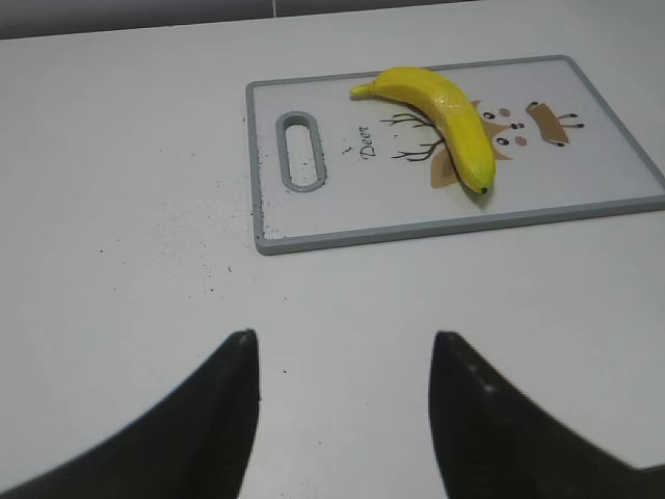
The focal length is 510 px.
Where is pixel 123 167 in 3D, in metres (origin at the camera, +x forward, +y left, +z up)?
(0.488, 0.201, 0.064)

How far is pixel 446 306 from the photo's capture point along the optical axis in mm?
382

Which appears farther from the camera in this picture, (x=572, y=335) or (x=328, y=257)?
(x=328, y=257)

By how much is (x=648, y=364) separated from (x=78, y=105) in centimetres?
57.4

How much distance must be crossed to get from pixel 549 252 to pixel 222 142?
1.033ft

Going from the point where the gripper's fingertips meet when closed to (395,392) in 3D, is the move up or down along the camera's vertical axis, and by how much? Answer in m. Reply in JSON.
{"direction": "down", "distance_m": 0.073}

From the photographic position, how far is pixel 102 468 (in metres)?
0.07

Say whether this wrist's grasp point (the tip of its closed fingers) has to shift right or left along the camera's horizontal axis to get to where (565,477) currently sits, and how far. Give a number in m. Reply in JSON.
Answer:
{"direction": "right", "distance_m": 0.027}

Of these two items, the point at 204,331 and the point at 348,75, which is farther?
the point at 348,75

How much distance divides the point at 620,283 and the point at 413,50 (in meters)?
0.34

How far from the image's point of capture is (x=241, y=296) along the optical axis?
1.293ft

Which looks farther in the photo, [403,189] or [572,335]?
[403,189]

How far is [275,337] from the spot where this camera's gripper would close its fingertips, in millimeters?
258

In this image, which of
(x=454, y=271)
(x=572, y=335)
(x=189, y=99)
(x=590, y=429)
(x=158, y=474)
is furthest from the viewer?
(x=189, y=99)

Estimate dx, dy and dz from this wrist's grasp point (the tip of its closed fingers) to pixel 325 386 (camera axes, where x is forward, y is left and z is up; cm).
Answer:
(22.6, 0.8, -7.0)

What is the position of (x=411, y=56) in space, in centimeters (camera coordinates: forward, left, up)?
(58.2, -8.8, 20.2)

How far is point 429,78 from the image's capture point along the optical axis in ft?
1.62

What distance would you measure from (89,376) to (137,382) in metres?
0.04

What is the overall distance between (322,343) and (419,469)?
10.3 centimetres

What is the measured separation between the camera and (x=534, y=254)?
16.07 inches

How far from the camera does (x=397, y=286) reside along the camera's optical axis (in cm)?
39.4

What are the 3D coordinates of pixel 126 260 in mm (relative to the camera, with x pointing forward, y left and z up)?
(420, 170, -21)

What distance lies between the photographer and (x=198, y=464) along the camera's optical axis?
75 millimetres

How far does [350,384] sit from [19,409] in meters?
0.22

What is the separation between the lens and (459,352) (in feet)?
0.35

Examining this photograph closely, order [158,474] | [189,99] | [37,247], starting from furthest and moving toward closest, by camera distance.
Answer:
1. [189,99]
2. [37,247]
3. [158,474]

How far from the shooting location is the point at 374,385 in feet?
1.13
